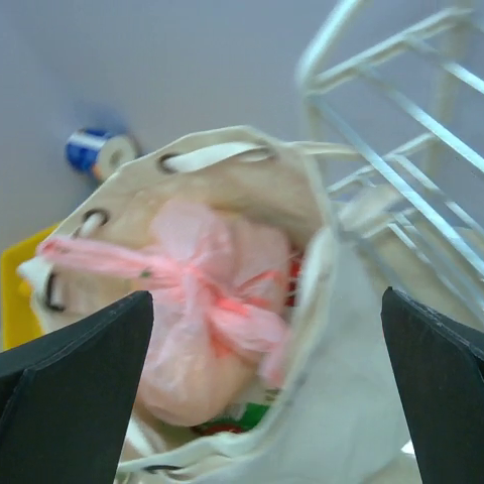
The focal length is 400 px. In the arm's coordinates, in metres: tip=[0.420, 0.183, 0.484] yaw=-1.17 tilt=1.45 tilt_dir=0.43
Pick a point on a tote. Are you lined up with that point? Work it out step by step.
Tote: at (334, 428)
Spot straight below the gripper: (313, 380)
Error right in the picture: about 0.003 m
Error up in the picture: about -0.015 m
Picture right, in the arm's axes = (cos(yaw), sin(yaw)) = (cos(-1.17), sin(-1.17)) = (0.390, -0.921)
Picture up, in the arm's axes = (-sin(yaw), cos(yaw)) = (0.921, 0.390)
Move = error right * picture right + error up * picture up = 0.003 * (0.390, -0.921) + (-0.015) * (0.921, 0.390) = (-0.013, -0.009) m
Goal = tip + move = (0.420, 0.183) + (-0.013, -0.009) = (0.407, 0.174) m
Distance to move = sqrt((-0.013)^2 + (-0.009)^2) = 0.016 m
Lined up (within 0.02 m)? 0.016 < 0.02, so yes
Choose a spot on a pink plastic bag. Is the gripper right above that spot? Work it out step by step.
Pink plastic bag: at (215, 269)
Spot straight below the gripper: (313, 380)
Error right in the picture: about -0.092 m
Error up in the picture: about 0.117 m
Picture right, in the arm's axes = (cos(yaw), sin(yaw)) = (cos(-1.17), sin(-1.17)) = (0.390, -0.921)
Picture up, in the arm's axes = (-sin(yaw), cos(yaw)) = (0.921, 0.390)
Move = error right * picture right + error up * picture up = -0.092 * (0.390, -0.921) + 0.117 * (0.921, 0.390) = (0.072, 0.130) m
Goal = tip + move = (0.420, 0.183) + (0.072, 0.130) = (0.492, 0.313) m
Distance to move = sqrt(0.072^2 + 0.130^2) = 0.149 m
Lined up (within 0.02 m)? 0.149 >= 0.02, so no
